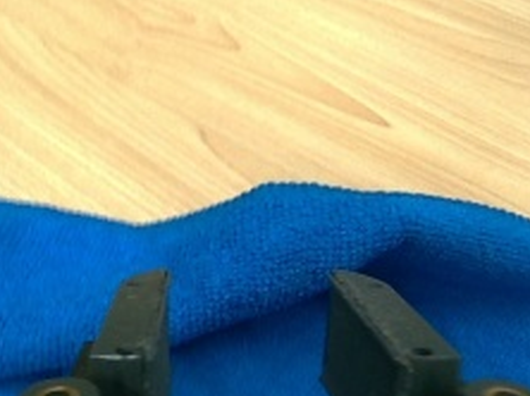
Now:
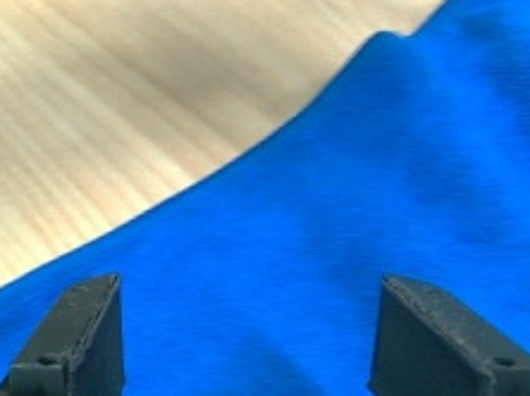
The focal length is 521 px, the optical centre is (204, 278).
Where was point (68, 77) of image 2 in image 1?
out of view
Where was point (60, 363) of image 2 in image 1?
on the gripper
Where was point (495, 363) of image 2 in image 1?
on the gripper
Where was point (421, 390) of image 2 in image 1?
on the gripper
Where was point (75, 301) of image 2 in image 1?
on the gripper
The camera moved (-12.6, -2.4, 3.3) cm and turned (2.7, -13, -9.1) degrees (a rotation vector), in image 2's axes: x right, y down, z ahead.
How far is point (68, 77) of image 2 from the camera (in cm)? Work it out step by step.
Match in image 1: out of view, so can't triangulate
Depth by eye: about 21.9 cm
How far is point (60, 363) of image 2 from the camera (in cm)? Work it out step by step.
Match in image 1: it moves with the camera, so can't triangulate
Depth by eye: about 6.9 cm
